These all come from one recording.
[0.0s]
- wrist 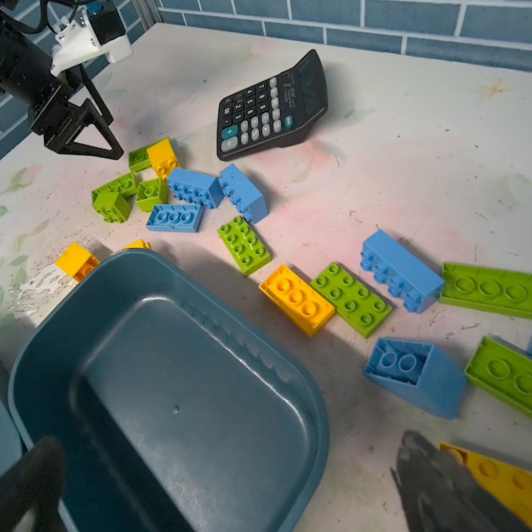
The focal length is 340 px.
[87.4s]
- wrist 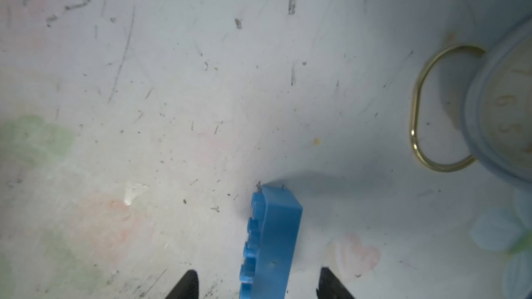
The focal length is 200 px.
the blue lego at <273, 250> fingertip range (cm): 1.8
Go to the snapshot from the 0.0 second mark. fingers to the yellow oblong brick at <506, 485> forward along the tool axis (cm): 5.7
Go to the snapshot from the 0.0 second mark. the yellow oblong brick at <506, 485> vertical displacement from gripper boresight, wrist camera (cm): down: 11.2
